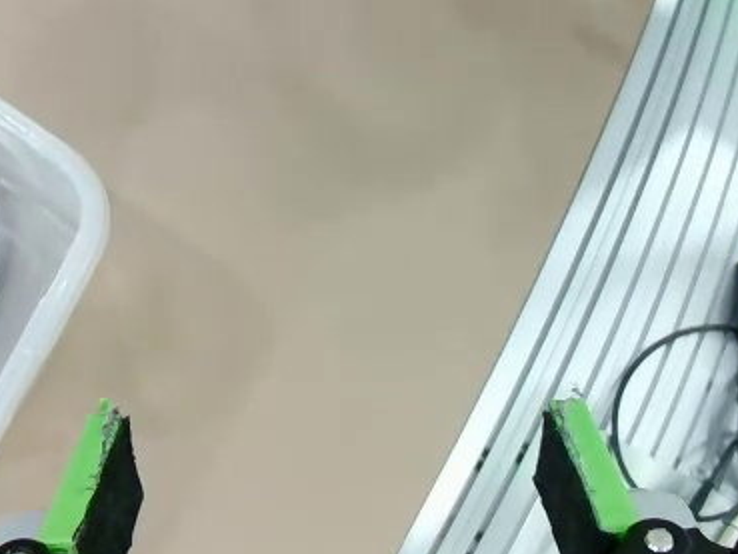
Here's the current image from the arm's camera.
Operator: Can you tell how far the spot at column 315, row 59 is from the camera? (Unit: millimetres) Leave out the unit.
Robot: 447
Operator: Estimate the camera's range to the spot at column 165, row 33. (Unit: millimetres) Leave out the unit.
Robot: 431
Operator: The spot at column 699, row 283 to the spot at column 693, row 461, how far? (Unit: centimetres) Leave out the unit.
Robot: 16.8
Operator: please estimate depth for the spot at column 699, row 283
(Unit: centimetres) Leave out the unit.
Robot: 64.6
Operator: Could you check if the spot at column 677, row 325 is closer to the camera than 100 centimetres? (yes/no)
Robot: yes
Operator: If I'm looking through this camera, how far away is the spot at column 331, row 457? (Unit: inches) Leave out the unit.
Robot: 16.5
